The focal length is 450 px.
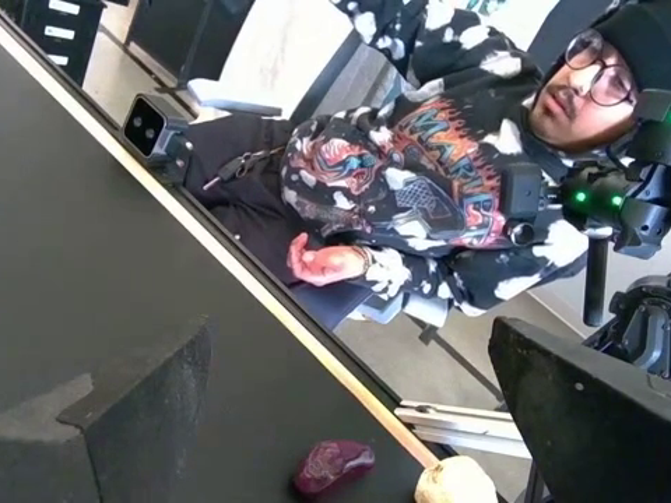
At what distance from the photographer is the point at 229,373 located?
280 mm

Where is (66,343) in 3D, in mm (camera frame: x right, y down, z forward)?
(-144, 49, 232)

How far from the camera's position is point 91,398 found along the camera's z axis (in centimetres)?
6.4

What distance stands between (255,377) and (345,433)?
0.234ft

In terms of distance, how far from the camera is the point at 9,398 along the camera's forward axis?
7.74 inches

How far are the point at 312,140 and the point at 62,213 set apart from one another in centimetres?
36.7

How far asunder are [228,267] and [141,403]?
0.295 metres

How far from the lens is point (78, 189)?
0.327 m

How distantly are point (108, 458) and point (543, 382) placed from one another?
76mm

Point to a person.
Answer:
(449, 152)

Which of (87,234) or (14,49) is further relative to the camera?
(14,49)

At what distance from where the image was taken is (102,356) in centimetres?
23.8

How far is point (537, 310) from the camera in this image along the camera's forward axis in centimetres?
327.5

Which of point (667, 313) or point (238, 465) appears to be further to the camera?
point (667, 313)

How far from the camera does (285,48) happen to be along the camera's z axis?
188.9 centimetres

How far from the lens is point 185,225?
367 mm

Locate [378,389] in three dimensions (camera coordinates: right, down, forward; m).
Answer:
(0.032, 0.106, 0.350)

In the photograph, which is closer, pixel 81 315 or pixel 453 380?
pixel 81 315
